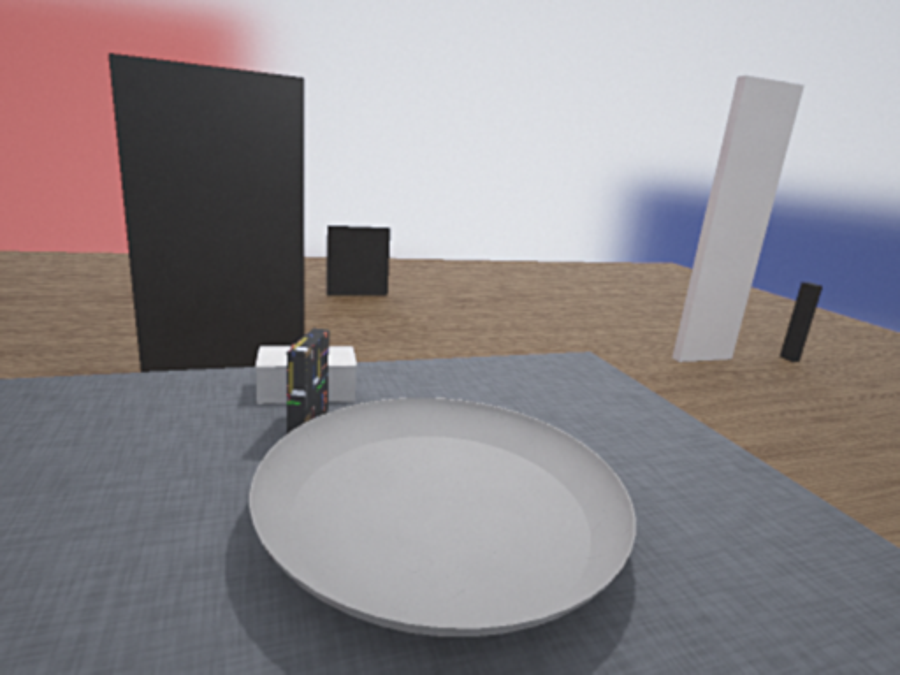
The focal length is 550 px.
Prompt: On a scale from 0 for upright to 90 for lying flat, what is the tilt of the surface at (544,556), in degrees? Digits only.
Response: 90

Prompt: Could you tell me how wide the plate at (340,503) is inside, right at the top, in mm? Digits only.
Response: 275

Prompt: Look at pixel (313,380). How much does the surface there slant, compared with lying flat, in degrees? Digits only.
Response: 90

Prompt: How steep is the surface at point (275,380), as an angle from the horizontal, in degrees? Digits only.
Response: 90

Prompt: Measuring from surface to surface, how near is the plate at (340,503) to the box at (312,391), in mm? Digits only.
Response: 18

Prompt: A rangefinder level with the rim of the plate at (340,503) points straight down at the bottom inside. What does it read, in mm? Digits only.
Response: 29

